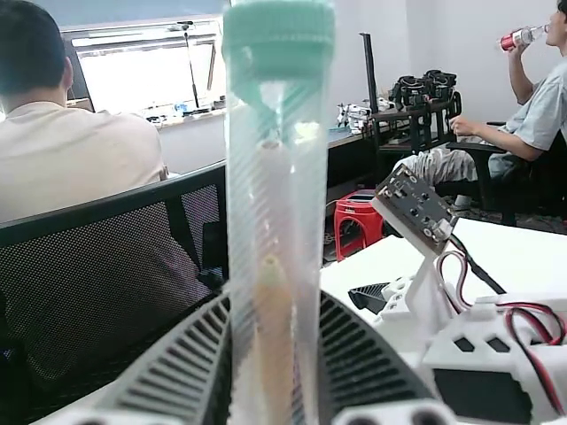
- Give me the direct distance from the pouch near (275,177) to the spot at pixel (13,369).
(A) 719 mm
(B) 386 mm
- (A) 719 mm
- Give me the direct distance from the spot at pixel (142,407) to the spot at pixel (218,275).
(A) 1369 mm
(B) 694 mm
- (B) 694 mm
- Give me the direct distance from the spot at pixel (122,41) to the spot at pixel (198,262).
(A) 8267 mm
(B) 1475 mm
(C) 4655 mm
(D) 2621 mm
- (B) 1475 mm
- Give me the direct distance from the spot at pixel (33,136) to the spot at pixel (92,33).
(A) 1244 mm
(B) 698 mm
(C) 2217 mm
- (A) 1244 mm
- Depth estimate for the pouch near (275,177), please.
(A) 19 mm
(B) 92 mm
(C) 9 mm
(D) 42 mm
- (B) 92 mm
